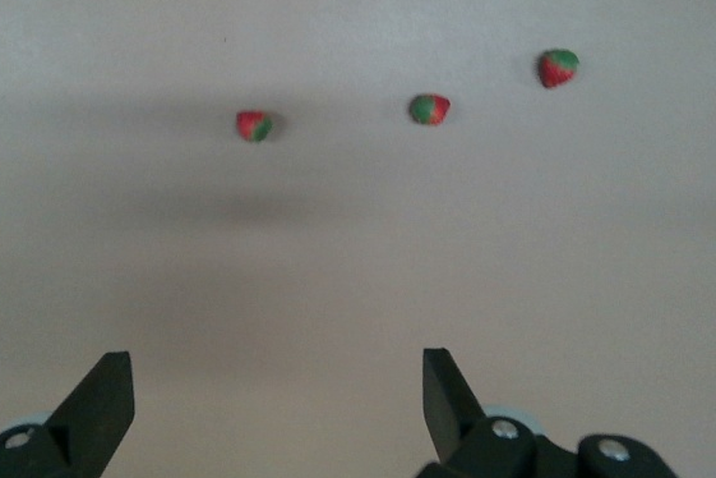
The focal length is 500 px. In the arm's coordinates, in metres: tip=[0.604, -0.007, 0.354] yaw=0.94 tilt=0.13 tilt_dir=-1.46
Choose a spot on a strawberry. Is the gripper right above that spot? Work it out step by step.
Strawberry: pixel (558, 63)
Where the gripper would land: (329, 164)
Error right in the picture ~ 0.214 m
Error up in the picture ~ 0.102 m
Picture right, in the arm's axes = (cos(yaw), sin(yaw)) = (cos(0.94), sin(0.94)) = (0.590, 0.808)
Picture up, in the arm's axes = (-sin(yaw), cos(yaw)) = (-0.808, 0.590)
Move = error right * picture right + error up * picture up = 0.214 * (0.590, 0.808) + 0.102 * (-0.808, 0.590) = (0.044, 0.233) m
Goal = tip + move = (0.604, -0.007) + (0.044, 0.233) = (0.648, 0.226) m
Distance to move = sqrt(0.044**2 + 0.233**2) = 0.237 m
Lined up (within 0.02 m)? 0.237 >= 0.02, so no
